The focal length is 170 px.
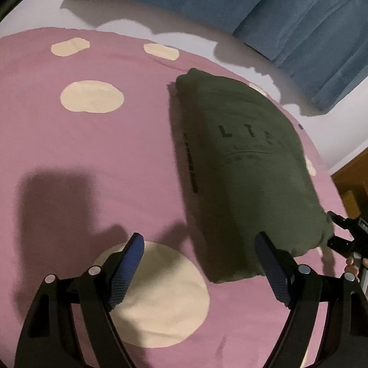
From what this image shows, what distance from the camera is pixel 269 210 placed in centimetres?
13.9

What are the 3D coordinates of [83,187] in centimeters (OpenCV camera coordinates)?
(-9.3, 0.3, 14.2)

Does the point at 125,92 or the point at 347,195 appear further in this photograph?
the point at 347,195

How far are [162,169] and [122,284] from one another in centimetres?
13.9

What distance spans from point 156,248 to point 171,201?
0.052 metres

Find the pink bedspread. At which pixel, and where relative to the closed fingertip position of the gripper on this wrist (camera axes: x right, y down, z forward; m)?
(71, 159), offset (-0.126, -0.065, 0.020)

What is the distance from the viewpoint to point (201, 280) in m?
0.144

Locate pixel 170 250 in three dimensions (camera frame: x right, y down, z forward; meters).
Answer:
(-0.012, 0.060, 0.150)

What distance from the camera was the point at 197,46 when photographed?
0.566 metres

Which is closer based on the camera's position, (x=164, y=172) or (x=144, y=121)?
(x=164, y=172)

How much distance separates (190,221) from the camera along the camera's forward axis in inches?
6.95

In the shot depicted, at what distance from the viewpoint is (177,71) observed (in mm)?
356

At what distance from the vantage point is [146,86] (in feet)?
0.900

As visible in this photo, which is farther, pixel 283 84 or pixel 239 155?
pixel 283 84

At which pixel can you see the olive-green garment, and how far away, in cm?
[243,159], 16.3 cm

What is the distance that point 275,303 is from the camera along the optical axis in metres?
0.159

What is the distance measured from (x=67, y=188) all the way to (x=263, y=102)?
293 mm

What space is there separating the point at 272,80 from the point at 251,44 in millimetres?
319

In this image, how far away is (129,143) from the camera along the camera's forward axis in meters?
0.194
